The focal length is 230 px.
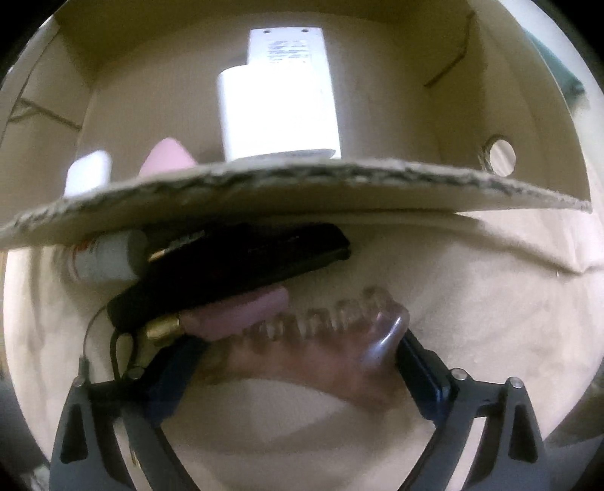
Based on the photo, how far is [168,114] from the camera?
0.102 meters

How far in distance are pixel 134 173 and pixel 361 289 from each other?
0.457ft

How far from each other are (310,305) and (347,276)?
21mm

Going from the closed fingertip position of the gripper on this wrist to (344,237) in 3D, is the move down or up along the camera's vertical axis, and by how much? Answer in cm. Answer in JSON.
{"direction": "up", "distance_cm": 4.7}

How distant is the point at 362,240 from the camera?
4.13 inches

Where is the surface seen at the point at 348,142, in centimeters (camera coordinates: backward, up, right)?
(-10.9, 6.3, 2.5)

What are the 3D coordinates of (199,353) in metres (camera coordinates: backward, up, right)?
(-0.091, -0.041, -0.045)

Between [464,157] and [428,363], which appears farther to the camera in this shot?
[464,157]

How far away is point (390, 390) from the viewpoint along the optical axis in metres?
0.090

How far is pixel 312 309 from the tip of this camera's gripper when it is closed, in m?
0.035

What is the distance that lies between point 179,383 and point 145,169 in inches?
3.74

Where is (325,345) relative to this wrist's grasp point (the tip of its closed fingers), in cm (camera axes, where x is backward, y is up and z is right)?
(3.5, 0.1, 0.9)

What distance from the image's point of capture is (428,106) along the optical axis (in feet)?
0.364

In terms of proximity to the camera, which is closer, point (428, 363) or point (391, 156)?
point (428, 363)

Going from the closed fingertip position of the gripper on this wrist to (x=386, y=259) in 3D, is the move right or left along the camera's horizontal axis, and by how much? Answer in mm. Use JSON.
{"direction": "right", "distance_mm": 39}

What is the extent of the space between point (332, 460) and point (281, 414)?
3.7 centimetres

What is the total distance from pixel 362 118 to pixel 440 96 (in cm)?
7.4

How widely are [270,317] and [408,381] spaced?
6.6 cm

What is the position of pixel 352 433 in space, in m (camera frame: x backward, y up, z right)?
(-0.085, -0.079, 0.024)

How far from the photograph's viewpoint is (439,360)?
0.244 feet

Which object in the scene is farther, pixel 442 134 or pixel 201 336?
pixel 442 134

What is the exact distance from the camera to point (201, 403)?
0.085 m

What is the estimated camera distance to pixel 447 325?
98mm

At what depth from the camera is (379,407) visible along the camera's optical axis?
89mm

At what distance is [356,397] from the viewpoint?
89mm
